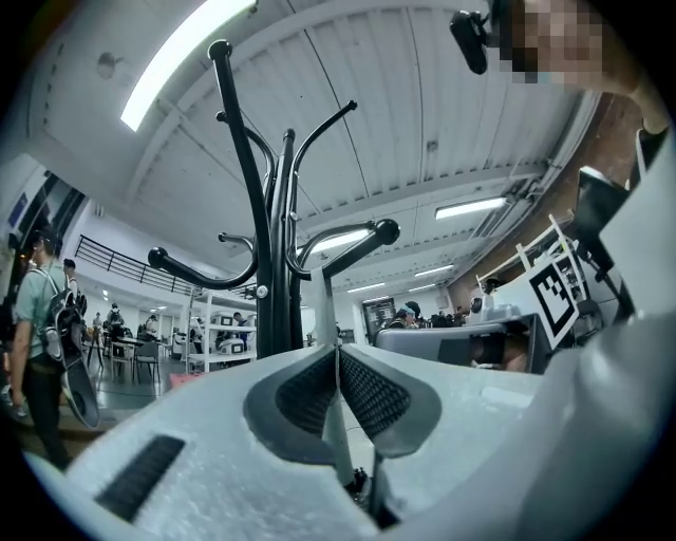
Prompt: Can you tell how far the surface at x=466, y=180 is from the camera in centimetres? Digits only.
Response: 164

Prompt: How far back from the lens is the coat rack located at x=277, y=264 in centimetres? Digits only.
Response: 16

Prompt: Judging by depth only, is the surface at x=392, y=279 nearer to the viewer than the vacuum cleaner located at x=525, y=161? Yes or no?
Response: not in frame

Prompt: What's the camera depth reading for the surface at x=435, y=204 in centimetres? Digits only.
Response: 220

